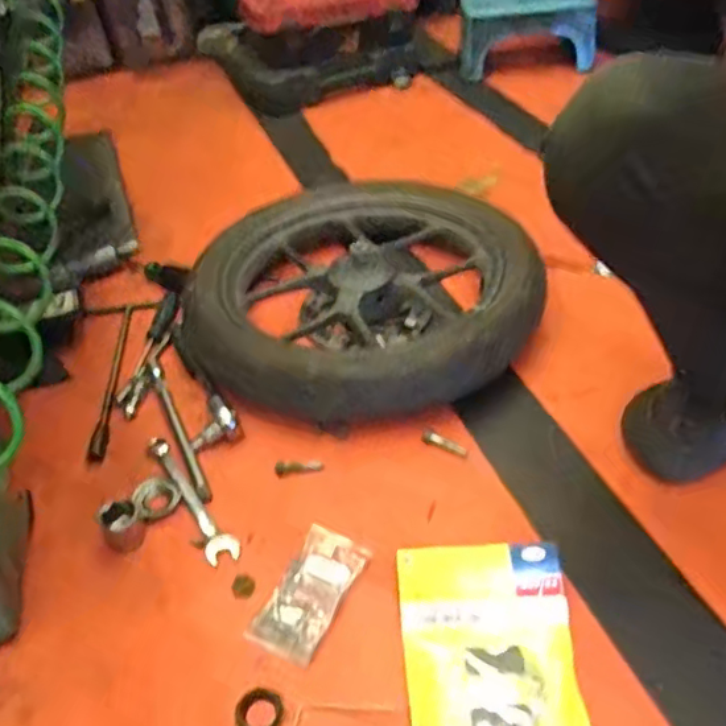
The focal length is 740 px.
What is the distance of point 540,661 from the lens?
63.6 cm

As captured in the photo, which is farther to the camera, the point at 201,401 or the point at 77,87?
the point at 77,87

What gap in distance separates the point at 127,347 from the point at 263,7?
105.6 centimetres

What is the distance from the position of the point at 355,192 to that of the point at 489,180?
0.405 metres

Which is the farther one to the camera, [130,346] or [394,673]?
[130,346]

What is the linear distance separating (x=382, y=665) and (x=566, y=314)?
1.737 feet

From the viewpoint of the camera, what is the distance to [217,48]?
1943 mm

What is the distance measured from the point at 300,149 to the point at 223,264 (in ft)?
2.502

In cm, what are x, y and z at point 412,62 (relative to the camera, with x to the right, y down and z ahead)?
(12.4, -75.2, 184.5)

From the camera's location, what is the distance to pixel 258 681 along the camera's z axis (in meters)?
0.656

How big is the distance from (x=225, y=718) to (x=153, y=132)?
53.88 inches

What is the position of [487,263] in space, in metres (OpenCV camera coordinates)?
(0.170, -0.136, 1.004)

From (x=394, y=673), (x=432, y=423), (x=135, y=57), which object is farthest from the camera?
(x=135, y=57)

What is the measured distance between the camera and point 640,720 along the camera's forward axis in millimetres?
597

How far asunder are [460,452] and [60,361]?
0.561 m

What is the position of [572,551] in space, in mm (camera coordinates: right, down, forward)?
(220, 197, 773)

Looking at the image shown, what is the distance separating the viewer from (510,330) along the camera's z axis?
897 millimetres

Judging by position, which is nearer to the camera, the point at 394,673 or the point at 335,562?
the point at 394,673

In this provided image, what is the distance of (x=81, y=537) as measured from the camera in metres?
0.789

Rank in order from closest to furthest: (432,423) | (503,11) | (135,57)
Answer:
(432,423) < (503,11) < (135,57)

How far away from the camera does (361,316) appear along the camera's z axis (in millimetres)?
986

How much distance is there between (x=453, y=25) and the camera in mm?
1877

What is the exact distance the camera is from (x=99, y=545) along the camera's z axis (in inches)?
30.59
